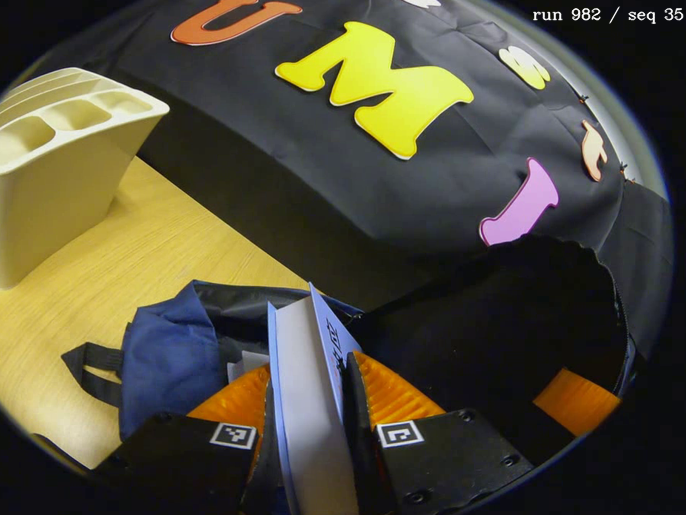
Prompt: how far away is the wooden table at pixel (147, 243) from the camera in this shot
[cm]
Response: 24.6 centimeters from the camera.

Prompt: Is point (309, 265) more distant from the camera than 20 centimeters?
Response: yes

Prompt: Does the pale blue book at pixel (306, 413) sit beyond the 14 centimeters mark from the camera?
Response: no

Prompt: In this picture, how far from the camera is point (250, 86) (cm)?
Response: The depth is 34.6 centimeters.

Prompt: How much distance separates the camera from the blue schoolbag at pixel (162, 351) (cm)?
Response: It's roughly 14.6 centimeters from the lens.

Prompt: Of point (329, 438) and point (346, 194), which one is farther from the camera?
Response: Point (346, 194) is deeper.

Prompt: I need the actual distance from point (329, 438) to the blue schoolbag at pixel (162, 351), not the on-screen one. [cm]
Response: They're about 15.9 centimeters apart.

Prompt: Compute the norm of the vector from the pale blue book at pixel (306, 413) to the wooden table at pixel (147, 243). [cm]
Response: 30.8 centimeters

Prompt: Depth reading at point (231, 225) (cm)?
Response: The depth is 46.0 centimeters.

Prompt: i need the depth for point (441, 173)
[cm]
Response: About 44.9 centimeters.

